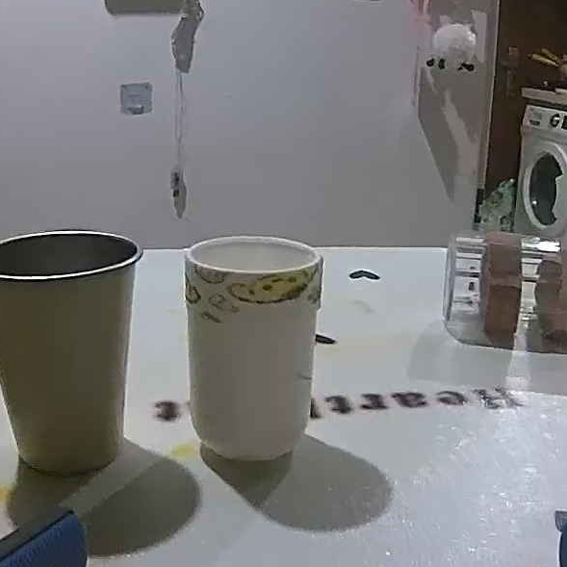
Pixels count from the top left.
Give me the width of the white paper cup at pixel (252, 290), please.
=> ~0.06 metres
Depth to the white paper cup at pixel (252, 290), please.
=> ~0.30 metres
